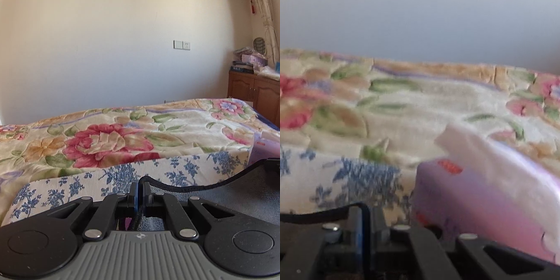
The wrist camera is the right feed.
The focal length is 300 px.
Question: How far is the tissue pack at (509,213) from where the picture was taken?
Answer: 15.3 centimeters

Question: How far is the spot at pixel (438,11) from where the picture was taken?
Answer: 125.9 centimeters

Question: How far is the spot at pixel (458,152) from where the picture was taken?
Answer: 17.5 centimeters

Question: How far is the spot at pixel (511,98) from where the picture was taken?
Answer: 56.0 centimeters

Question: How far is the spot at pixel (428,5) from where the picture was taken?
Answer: 125.1 centimeters

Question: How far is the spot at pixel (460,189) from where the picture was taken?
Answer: 17.8 centimeters

